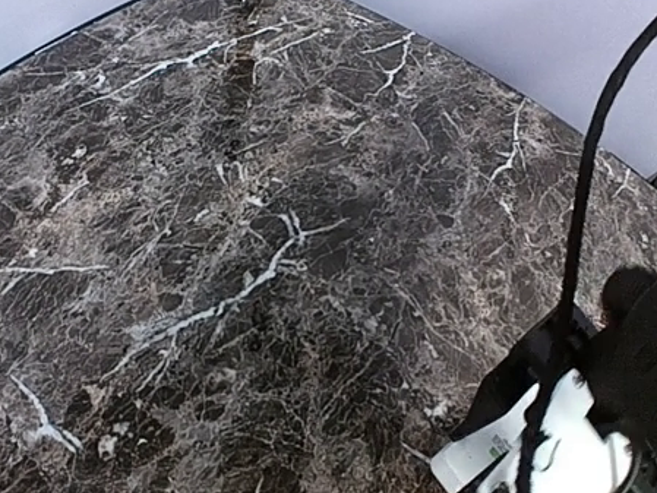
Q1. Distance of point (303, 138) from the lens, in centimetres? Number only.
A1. 46.6

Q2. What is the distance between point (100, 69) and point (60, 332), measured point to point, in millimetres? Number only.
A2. 301

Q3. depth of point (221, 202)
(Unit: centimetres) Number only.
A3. 40.1

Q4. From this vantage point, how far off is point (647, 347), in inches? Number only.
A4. 4.7

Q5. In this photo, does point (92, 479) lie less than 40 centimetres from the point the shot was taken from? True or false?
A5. True

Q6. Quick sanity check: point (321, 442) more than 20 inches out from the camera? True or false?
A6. False

